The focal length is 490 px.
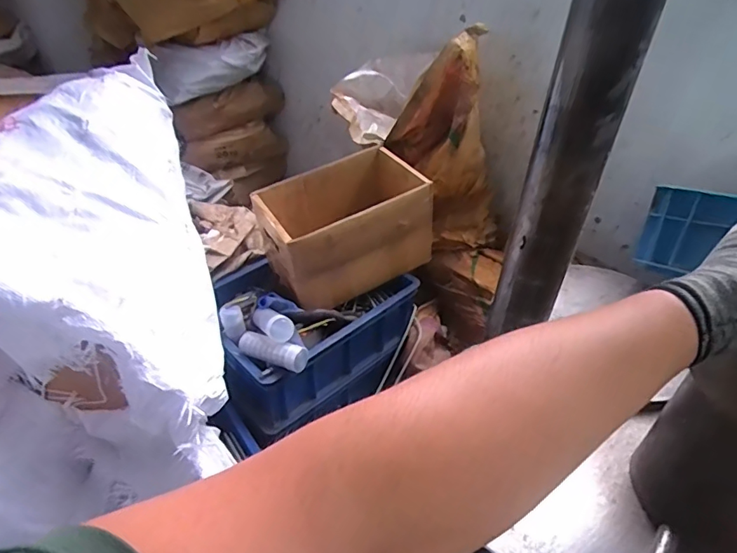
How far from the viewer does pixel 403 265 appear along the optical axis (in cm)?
103.2

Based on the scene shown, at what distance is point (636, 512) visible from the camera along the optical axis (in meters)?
0.503

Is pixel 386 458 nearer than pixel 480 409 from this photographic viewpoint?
Yes

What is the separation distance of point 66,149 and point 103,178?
0.083 meters

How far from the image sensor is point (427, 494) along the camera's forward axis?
21.1cm

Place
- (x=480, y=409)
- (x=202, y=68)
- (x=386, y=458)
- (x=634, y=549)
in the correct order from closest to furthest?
(x=386, y=458)
(x=480, y=409)
(x=634, y=549)
(x=202, y=68)

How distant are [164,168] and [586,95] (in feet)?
2.633

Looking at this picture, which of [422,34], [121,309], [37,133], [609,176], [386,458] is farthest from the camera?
[422,34]

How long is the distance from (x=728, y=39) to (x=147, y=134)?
1058 millimetres

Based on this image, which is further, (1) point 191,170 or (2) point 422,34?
(1) point 191,170

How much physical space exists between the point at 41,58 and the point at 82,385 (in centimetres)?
164.4

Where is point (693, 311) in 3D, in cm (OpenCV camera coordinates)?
(20.2, 2.2, 30.2)

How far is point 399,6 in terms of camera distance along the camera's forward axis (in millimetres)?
1216

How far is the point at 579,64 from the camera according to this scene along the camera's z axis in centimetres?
38.2

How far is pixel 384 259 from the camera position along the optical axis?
983 mm

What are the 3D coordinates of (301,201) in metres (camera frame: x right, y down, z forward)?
(-0.145, -0.163, 1.050)

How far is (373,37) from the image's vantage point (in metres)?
1.338

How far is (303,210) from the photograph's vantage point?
3.500 ft

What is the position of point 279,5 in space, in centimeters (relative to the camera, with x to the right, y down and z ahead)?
(-26.9, -82.3, 147.6)

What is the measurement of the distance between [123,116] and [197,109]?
1.786 ft

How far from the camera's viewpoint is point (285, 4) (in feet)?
4.838

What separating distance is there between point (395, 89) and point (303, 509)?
1108 millimetres

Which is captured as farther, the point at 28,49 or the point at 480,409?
the point at 28,49
